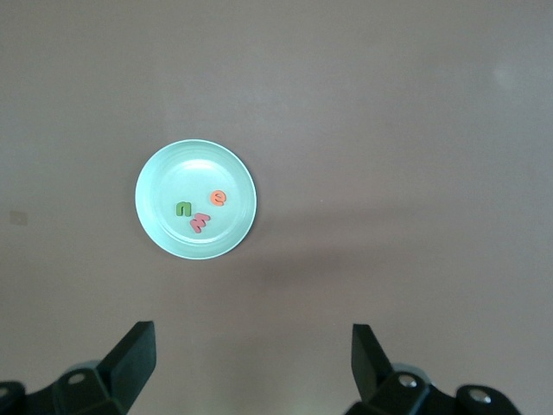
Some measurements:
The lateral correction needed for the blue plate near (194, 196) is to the left.
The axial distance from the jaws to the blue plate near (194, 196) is 412 mm.
